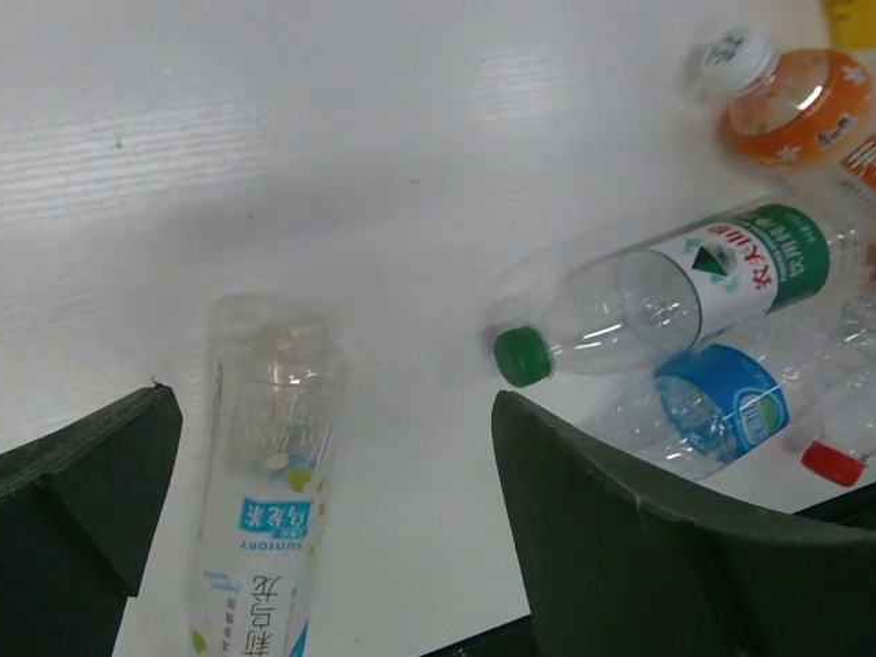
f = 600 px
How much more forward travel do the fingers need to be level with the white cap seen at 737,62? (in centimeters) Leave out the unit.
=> 22.8
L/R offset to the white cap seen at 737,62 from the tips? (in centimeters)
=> right: 20.6
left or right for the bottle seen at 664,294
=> right
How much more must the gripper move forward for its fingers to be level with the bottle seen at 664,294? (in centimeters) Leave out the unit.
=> 13.9
